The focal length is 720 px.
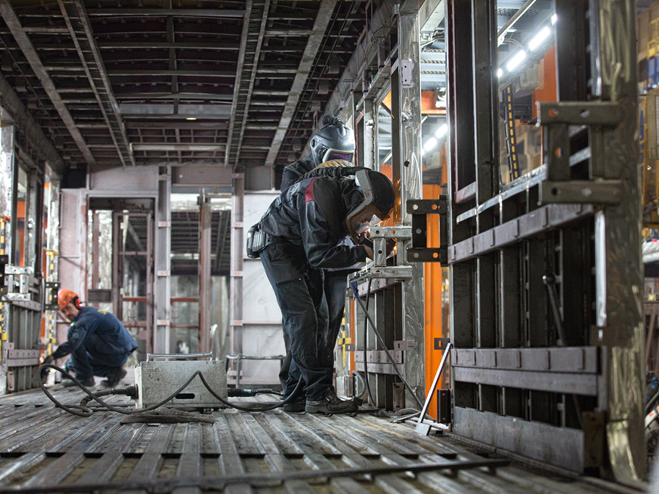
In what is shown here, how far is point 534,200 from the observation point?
3.43 meters

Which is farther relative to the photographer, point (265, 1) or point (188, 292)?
point (188, 292)

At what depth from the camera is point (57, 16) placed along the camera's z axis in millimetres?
7711

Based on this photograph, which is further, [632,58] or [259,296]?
[259,296]

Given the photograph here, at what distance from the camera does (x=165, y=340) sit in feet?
42.8

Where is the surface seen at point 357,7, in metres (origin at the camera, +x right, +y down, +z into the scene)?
(0.29, -2.48, 7.45)

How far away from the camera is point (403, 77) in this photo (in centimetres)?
614

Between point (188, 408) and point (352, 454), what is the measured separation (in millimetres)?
2889

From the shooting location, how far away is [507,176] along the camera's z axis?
12426 millimetres

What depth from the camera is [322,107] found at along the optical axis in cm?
1068

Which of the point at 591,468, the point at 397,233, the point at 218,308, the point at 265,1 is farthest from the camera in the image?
the point at 218,308

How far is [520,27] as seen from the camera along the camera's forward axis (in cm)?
745

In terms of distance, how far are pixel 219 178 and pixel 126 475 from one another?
11.2m

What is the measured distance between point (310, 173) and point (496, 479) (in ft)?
11.5

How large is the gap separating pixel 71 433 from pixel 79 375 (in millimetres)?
6986

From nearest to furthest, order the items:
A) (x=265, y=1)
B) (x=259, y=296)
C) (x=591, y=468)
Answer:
(x=591, y=468) < (x=265, y=1) < (x=259, y=296)

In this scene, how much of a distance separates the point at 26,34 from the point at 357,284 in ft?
15.4

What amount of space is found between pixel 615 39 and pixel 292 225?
11.3 ft

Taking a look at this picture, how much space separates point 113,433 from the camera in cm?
439

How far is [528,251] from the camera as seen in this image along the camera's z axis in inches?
138

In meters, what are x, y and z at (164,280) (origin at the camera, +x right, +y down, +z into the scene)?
(-3.01, 0.61, 13.18)

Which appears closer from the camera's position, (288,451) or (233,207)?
(288,451)

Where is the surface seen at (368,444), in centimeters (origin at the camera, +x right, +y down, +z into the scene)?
(21, 104, 381)
